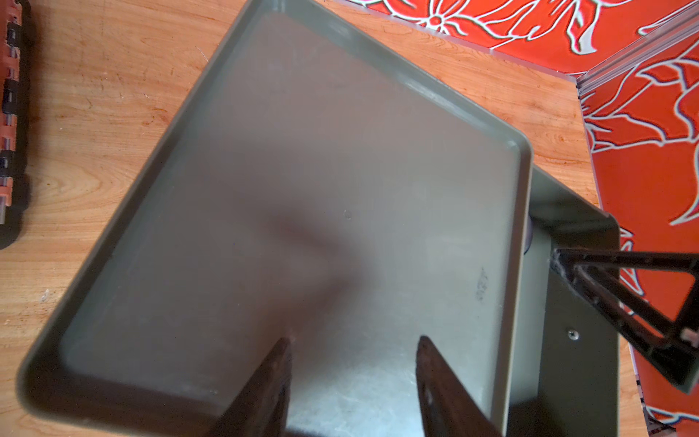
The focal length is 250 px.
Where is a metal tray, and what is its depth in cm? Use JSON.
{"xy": [321, 213], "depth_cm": 12.6}
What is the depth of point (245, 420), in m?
0.06
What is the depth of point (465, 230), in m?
0.15
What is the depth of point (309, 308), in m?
0.12
